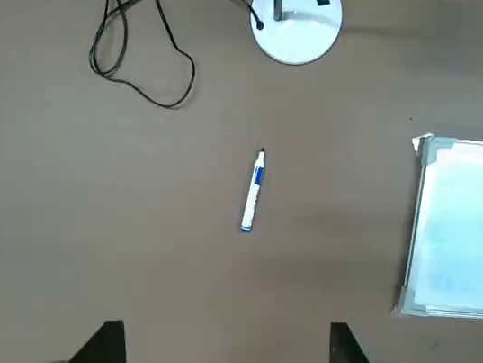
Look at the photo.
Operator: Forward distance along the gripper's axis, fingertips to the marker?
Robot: 40.7cm
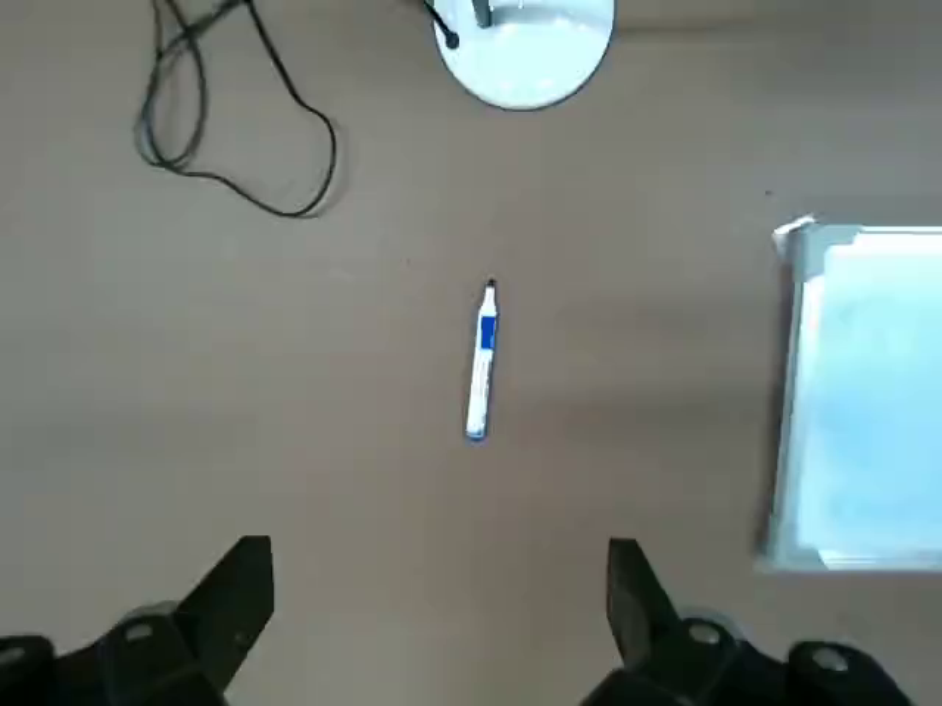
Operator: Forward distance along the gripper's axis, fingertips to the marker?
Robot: 33.0cm
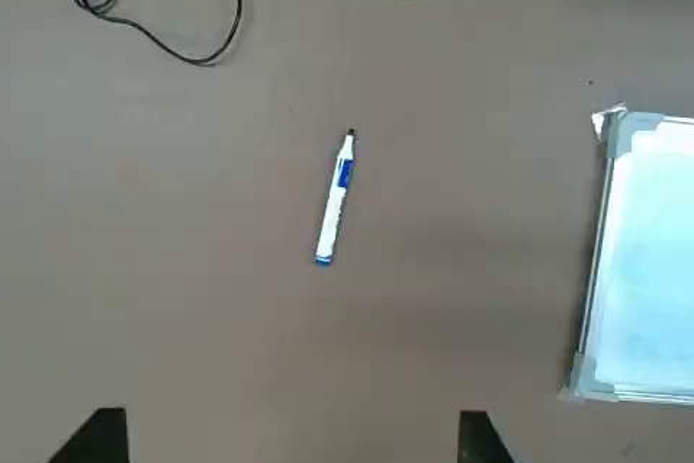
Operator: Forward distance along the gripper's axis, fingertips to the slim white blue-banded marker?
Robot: 40.5cm
